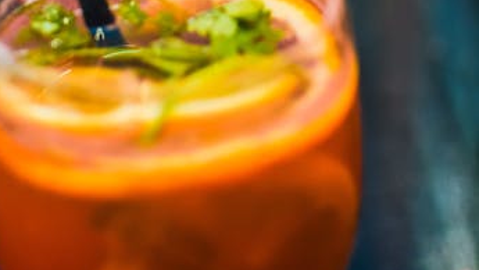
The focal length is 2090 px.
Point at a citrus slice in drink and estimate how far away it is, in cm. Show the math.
Location: (174, 105)
Edges: (2, 121), (338, 63)
Apparent size = √((338 − 2)² + (121 − 63)²) = 341 px
Actual size ≈ 6.8 cm
Distance = focal length × actual size ÷ apparent size = 2090 × 6.8 ÷ 341 = 41.7 cm
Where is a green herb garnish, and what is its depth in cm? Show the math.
Location: (170, 49)
Edges: (25, 35), (275, 52)
Apparent size = √((275 − 25)² + (52 − 35)²) = 251 px
Actual size ≈ 5.3 cm
Distance = focal length × actual size ÷ apparent size = 2090 × 5.3 ÷ 251 = 44.1 cm
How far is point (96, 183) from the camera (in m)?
0.414
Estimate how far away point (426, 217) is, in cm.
51.1
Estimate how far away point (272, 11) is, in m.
0.448
